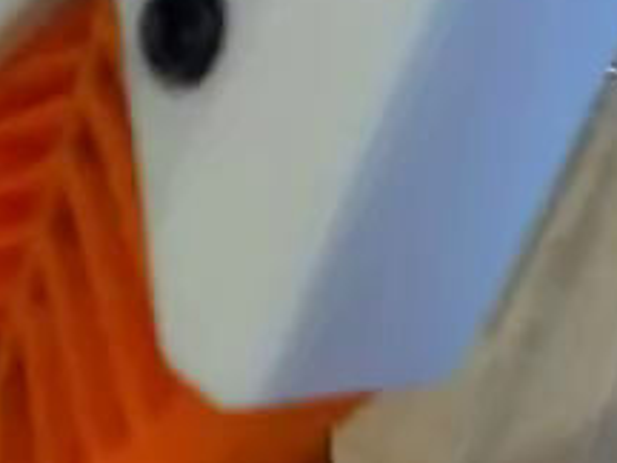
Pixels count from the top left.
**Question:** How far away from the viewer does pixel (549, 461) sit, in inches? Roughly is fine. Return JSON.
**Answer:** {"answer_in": 16}

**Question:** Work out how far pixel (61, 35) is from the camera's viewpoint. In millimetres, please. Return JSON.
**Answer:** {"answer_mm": 146}

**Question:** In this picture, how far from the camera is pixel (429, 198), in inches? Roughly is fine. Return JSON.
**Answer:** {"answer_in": 4}

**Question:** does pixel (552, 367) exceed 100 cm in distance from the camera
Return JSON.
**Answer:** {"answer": false}

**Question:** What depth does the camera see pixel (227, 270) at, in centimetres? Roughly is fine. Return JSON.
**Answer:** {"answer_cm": 10}

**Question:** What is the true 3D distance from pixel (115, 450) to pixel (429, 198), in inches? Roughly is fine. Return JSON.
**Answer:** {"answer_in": 2}

